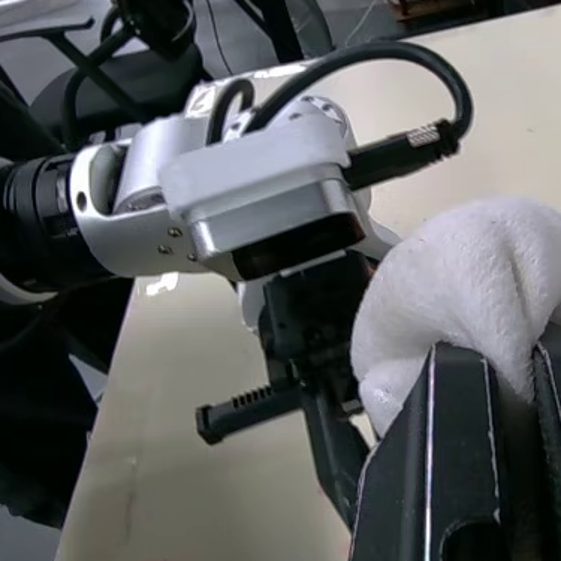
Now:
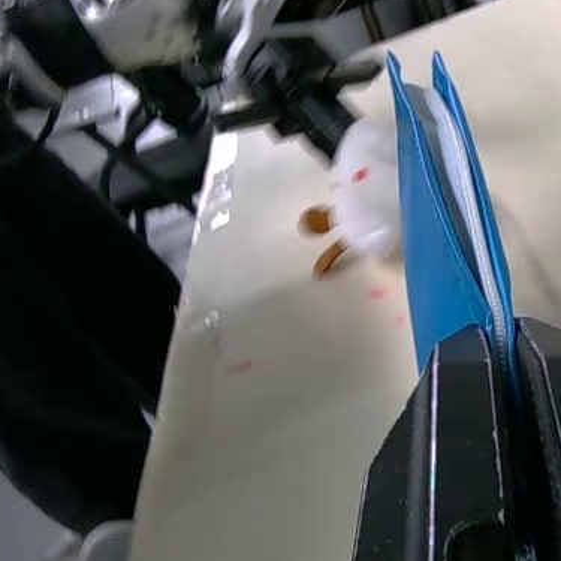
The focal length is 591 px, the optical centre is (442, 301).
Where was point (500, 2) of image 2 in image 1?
[532, 14]
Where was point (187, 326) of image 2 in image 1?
[96, 469]
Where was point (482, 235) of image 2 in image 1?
moved
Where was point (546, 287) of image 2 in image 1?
hidden
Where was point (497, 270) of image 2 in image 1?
moved
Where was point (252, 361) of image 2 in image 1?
[165, 559]
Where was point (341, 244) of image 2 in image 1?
hidden
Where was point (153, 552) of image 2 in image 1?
out of view
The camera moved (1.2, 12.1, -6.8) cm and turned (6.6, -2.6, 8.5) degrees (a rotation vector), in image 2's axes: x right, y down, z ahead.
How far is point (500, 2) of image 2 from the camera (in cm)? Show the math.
In image 1: (532, 14)
Lens distortion: small
Corrected for the turn = (532, 14) rotated by (-6.6, 2.6, -8.5) degrees = (518, 81)
Shift in y = 81 − 2 = 79 px
Pixels from centre = 81 − 301 = -220 px
Depth = (focal length × move down − pixels from centre × move ahead) / shift = (591 × 12.1 − (-220) × (-6.8)) / 79 = (7151.1 − 1496) / 79 = 5655.1 / 79 = 71.6 cm
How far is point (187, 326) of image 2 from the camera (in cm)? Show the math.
In image 1: (96, 469)
Lens distortion: small
Corrected for the turn = (96, 469) rotated by (-6.6, 2.6, -8.5) degrees = (150, 589)
Shift in y = 589 − 326 = 263 px
Pixels from centre = 589 − 301 = 288 px
Depth = (focal length × move down − pixels from centre × move ahead) / shift = (591 × 12.1 − 288 × (-6.8)) / 263 = (7151.1 − (-1958.4)) / 263 = 9109.5 / 263 = 34.6 cm
